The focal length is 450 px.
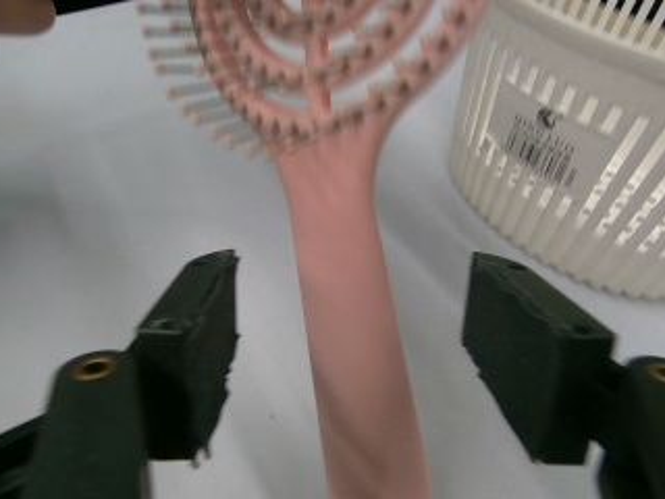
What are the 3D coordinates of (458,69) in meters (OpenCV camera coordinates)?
(0.089, -0.128, 0.326)

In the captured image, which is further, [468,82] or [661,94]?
[468,82]

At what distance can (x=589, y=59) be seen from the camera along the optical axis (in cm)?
14.5

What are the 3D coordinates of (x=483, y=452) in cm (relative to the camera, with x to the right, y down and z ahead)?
(5.2, 7.0, 16.0)

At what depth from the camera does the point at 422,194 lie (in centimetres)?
24.2

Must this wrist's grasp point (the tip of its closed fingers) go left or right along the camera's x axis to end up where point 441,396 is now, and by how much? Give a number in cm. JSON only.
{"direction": "right", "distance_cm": 3.8}

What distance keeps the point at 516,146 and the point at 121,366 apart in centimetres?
17.1

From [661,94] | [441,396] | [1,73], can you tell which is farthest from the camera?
[1,73]

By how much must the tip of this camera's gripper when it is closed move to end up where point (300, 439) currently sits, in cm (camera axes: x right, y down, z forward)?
(-1.4, 6.2, 4.8)

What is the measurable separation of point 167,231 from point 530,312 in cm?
18.8

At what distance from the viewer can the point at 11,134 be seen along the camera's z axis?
0.278m

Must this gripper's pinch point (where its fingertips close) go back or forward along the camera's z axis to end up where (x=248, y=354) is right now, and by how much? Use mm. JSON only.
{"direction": "forward", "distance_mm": 69}

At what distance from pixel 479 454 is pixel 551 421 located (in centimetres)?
9.6

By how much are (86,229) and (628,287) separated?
0.253 meters

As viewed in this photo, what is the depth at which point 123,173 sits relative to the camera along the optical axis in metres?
0.253

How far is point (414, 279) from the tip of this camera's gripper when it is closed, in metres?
0.100

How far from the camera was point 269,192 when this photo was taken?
0.243m

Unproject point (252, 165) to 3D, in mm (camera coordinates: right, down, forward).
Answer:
(-46, -48, 257)

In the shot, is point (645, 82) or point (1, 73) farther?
point (1, 73)

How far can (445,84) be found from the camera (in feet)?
1.025

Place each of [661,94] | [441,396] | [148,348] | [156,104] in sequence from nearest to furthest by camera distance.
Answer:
1. [148,348]
2. [661,94]
3. [441,396]
4. [156,104]

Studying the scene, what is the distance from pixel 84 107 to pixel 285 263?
199 mm

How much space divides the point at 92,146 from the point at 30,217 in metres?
0.062

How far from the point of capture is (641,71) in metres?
0.136

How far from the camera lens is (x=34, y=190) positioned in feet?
0.799

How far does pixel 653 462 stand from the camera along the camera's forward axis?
0.180 feet

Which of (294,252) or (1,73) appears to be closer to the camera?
(294,252)
